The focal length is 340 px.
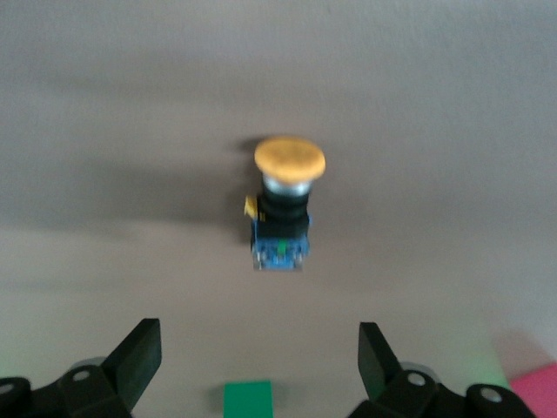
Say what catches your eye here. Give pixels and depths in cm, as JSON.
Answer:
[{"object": "button", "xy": [284, 204], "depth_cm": 18.9}]

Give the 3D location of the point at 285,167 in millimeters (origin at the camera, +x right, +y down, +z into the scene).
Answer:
(2, -23, 172)

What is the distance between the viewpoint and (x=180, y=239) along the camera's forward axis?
0.23 metres

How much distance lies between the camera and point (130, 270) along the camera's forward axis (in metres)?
0.24

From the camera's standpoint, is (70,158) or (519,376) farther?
(519,376)

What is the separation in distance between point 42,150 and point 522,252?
0.35 m

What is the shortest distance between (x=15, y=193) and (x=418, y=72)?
0.24m

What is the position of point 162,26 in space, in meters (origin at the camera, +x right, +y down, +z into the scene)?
(-0.056, -0.088, 0.159)

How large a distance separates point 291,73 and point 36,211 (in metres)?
0.18

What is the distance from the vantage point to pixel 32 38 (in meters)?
0.16

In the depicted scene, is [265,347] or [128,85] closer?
[128,85]

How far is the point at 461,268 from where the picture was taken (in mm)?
276

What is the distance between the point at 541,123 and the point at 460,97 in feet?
0.20

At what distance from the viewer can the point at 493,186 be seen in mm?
231

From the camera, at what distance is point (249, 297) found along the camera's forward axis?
272 mm

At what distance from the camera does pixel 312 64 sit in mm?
175

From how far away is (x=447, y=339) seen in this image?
1.094 feet

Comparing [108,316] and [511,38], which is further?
[108,316]
